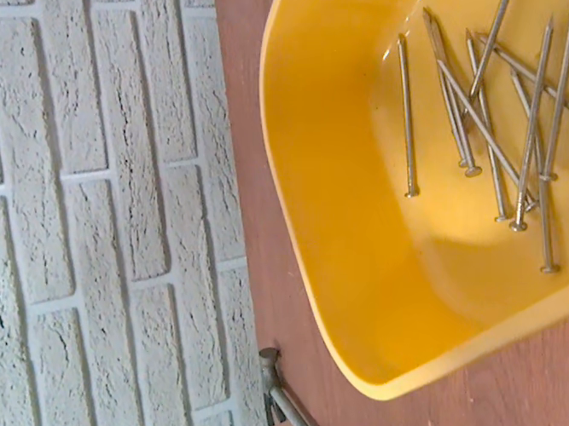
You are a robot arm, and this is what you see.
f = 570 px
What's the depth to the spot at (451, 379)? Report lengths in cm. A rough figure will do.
28
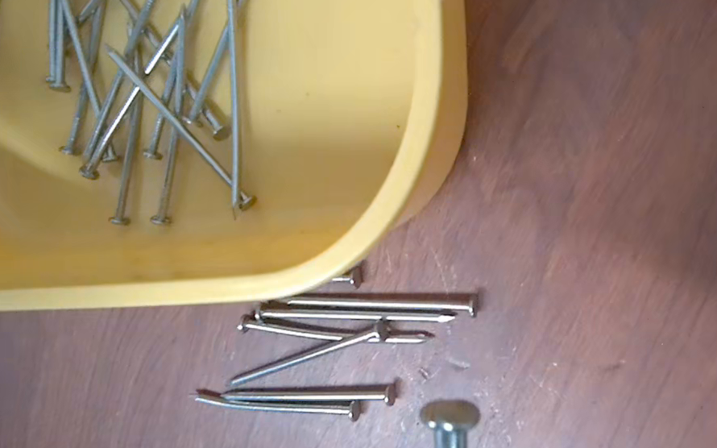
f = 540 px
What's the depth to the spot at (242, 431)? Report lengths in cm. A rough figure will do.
22
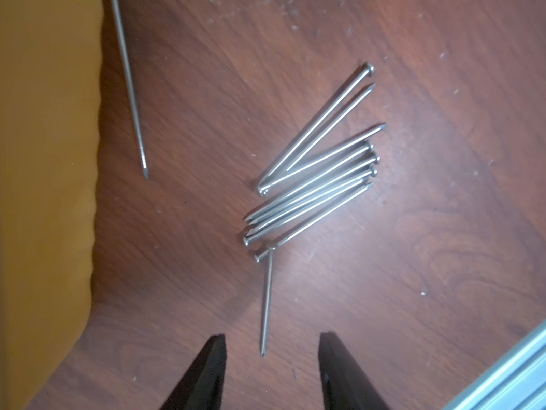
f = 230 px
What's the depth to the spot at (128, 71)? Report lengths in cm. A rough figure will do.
11
